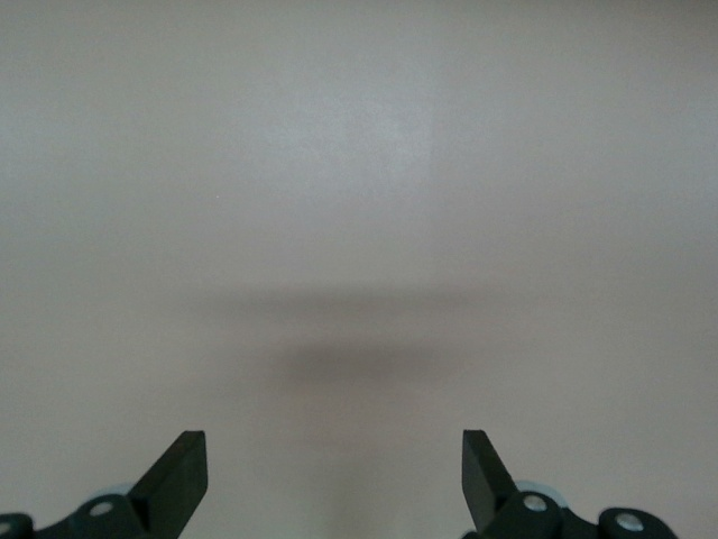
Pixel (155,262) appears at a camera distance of 573 millimetres.
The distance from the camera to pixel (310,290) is 578 millimetres.
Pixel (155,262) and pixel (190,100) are 212 millimetres apart.
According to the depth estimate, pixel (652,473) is 618 millimetres from the camera.
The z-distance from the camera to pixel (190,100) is 541 millimetres.
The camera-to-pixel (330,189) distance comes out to 558 millimetres.
